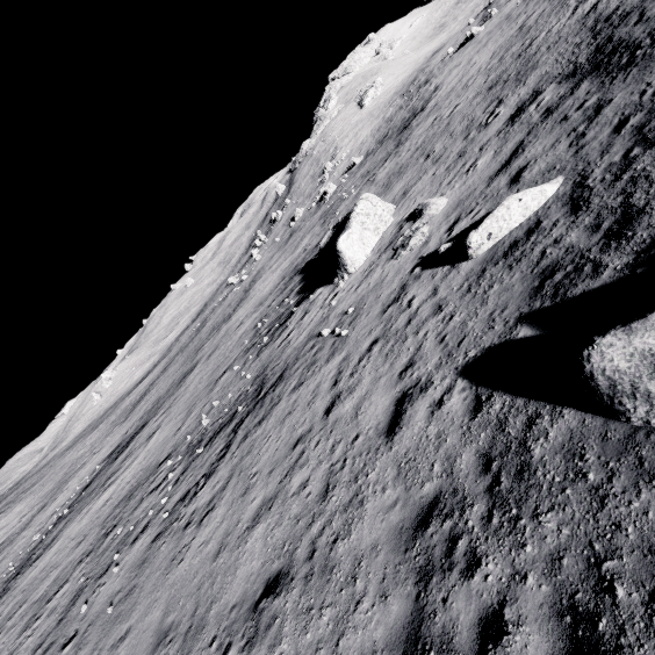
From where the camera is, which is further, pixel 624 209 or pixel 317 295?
pixel 317 295

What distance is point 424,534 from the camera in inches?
233

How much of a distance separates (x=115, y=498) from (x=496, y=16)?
70.5 m

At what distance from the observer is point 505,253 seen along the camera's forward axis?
10.1 metres

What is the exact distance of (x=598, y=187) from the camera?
893 centimetres

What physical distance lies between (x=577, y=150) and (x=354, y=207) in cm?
1123

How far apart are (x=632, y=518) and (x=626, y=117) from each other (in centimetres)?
1122

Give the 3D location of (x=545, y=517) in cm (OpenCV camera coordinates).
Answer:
(288, 251, 469)

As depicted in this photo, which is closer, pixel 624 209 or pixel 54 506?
pixel 624 209

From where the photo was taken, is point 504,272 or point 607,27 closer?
point 504,272

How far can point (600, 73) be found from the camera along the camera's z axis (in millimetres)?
13892

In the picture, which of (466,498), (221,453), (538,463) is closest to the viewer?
(538,463)

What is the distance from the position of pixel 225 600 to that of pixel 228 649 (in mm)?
1218

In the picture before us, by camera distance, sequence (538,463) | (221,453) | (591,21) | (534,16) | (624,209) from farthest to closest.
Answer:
(534,16) > (591,21) > (221,453) > (624,209) > (538,463)

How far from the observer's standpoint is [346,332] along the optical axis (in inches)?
570

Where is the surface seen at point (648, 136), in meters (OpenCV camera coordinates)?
(7.72, -4.57, 8.78)

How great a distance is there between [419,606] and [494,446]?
2673 millimetres

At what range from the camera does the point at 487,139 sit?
19.0 m

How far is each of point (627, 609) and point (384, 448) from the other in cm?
497

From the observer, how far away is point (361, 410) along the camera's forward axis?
9.96 m

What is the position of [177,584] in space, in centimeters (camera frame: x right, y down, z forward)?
(-432, 743, 1063)

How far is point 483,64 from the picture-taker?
3387cm

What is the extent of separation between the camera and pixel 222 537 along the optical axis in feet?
34.9
